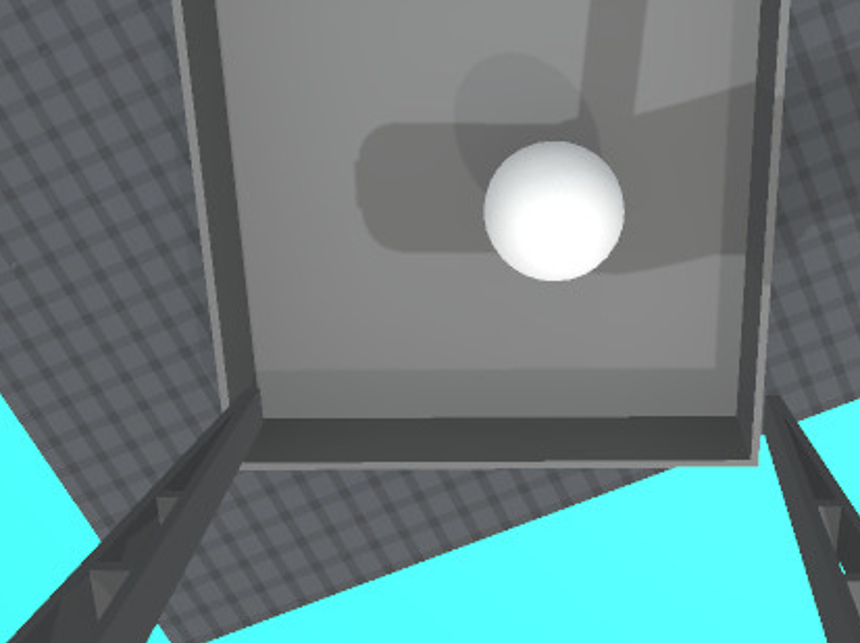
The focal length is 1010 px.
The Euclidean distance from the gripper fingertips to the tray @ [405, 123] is 15.1 centimetres.
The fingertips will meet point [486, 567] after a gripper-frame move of 2.1 centimetres to the left, 14.9 centimetres down and 14.6 centimetres forward.
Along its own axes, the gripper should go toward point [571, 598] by 0.9 centimetres to the right and 16.2 centimetres down.
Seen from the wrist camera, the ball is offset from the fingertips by 0.4 centimetres to the right.
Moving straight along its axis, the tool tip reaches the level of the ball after 10.7 centimetres.
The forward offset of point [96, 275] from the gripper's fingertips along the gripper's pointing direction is 14.5 centimetres.
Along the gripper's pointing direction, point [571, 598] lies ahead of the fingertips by 14.7 centimetres.
